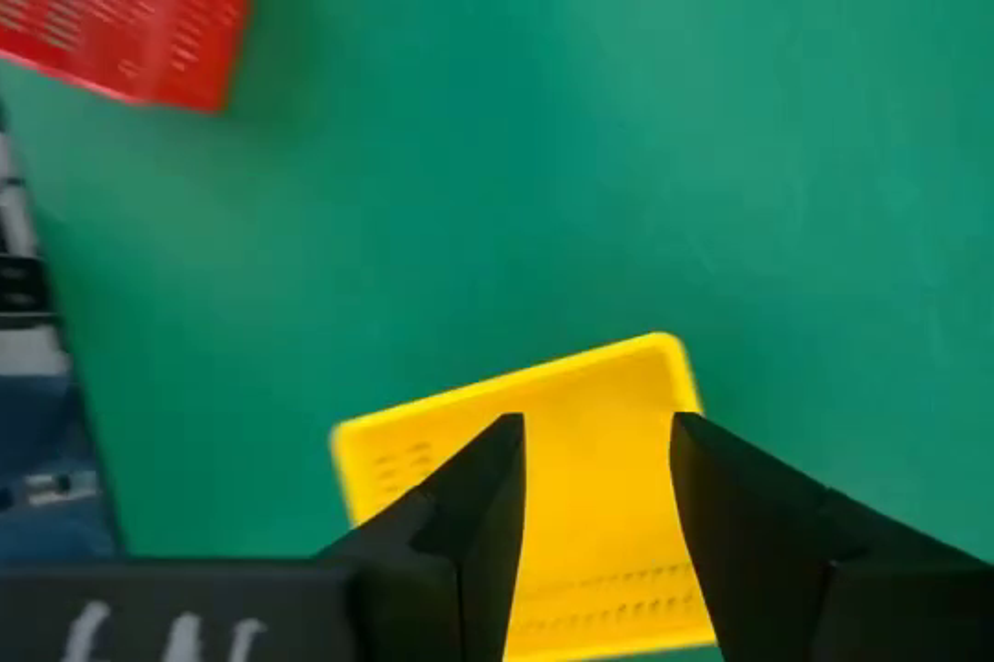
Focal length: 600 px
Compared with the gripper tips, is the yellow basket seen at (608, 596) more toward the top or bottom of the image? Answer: The yellow basket seen at (608, 596) is nearer the bottom of the image than the gripper tips.
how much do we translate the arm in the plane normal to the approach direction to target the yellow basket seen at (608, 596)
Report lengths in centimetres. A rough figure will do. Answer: About 2 centimeters to the right and 14 centimeters down.
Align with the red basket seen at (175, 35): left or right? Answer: Confirmed: left.
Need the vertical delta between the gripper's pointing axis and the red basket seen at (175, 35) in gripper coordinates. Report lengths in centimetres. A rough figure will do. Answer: Go 9 centimeters up.
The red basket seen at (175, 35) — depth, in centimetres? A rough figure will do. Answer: Close to 31 centimeters.
